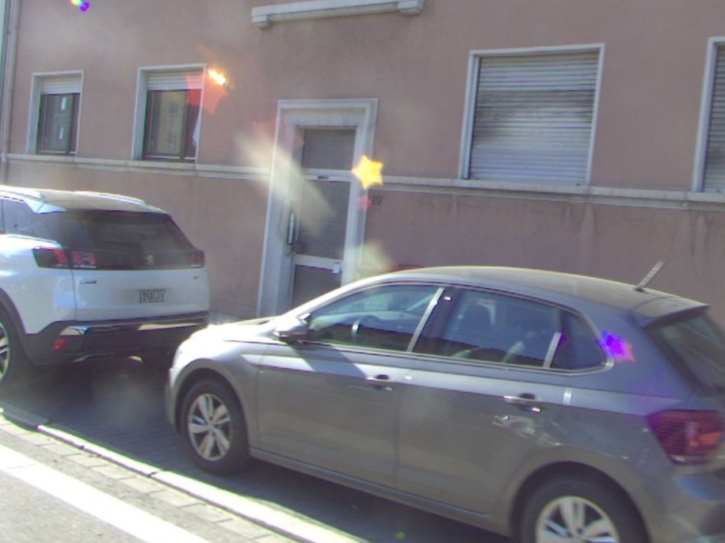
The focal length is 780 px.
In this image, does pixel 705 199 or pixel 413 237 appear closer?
pixel 705 199

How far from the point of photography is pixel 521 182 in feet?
28.9

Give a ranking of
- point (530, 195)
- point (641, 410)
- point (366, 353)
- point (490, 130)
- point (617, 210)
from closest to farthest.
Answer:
point (641, 410) → point (366, 353) → point (617, 210) → point (530, 195) → point (490, 130)

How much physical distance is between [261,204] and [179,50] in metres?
3.09

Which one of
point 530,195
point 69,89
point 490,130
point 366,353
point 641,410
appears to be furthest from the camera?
point 69,89

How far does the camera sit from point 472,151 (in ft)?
30.3

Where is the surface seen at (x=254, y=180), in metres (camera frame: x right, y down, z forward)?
(-1.50, -1.26, 11.49)

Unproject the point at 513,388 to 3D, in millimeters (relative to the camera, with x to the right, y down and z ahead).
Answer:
(740, 548, 3740)

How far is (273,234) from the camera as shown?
36.6ft

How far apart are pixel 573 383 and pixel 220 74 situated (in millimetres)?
9532

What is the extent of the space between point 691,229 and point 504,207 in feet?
7.06

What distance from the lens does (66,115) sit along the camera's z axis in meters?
15.7

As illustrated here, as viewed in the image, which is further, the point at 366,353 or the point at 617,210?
the point at 617,210

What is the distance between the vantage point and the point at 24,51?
15.7 m

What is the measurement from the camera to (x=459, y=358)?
414 cm

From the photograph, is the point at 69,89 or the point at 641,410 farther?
the point at 69,89

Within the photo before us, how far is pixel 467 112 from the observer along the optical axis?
915 cm

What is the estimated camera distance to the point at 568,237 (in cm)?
826

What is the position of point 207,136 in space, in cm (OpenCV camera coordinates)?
(-228, -196, 1215)

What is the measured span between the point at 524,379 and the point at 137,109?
11.0 meters

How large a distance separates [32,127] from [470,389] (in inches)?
545

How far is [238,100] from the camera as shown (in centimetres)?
1169

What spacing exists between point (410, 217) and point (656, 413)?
6.45 m
